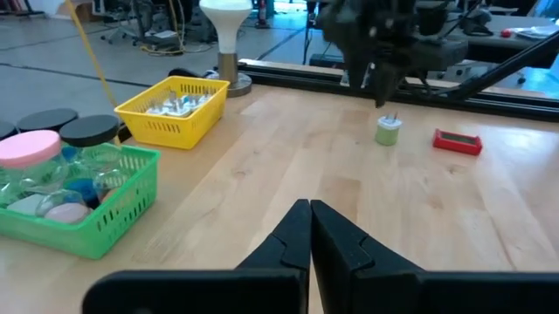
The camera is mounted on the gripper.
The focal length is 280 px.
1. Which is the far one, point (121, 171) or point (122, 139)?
The more distant is point (122, 139).
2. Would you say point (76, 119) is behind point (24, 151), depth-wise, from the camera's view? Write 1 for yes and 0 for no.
1
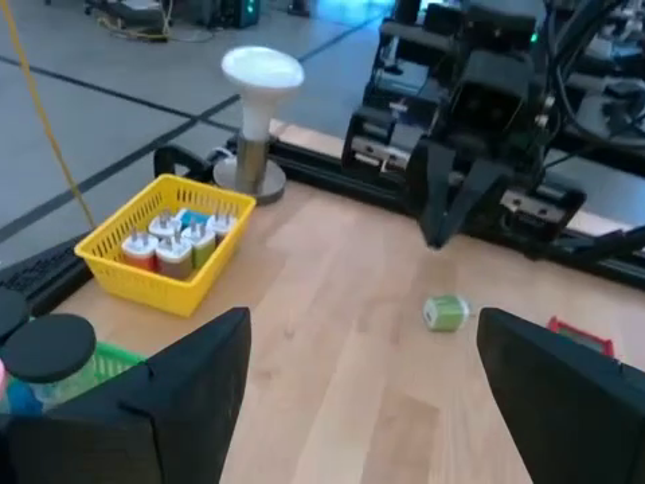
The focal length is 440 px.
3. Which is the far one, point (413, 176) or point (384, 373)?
The more distant is point (384, 373).
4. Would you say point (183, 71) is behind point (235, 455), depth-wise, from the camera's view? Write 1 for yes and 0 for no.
1
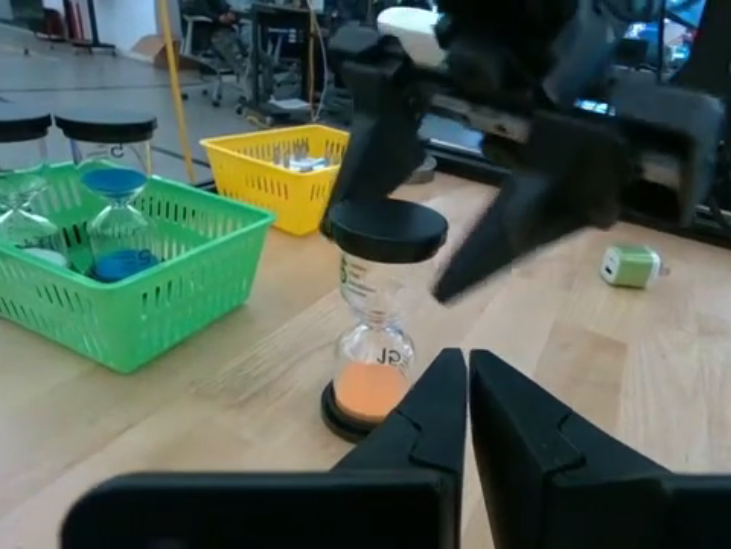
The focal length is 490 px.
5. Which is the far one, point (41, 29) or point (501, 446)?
The more distant is point (41, 29).
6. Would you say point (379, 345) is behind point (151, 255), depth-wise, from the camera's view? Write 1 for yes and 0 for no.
0
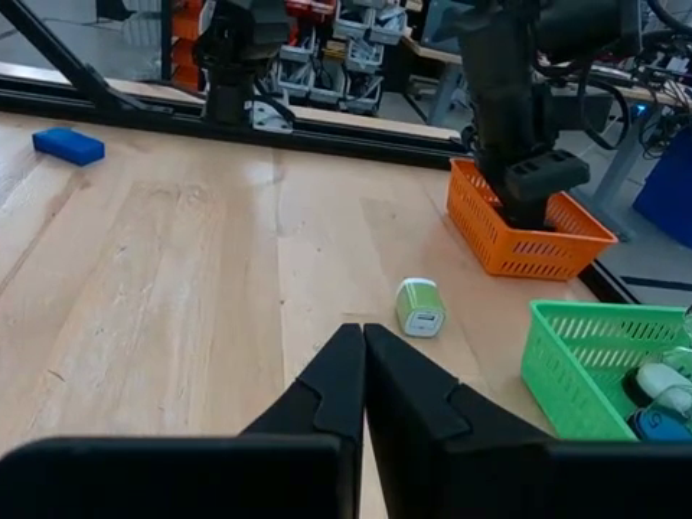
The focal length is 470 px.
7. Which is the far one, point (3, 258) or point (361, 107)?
The more distant is point (361, 107).
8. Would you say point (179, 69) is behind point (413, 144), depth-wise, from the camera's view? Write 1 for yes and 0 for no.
1
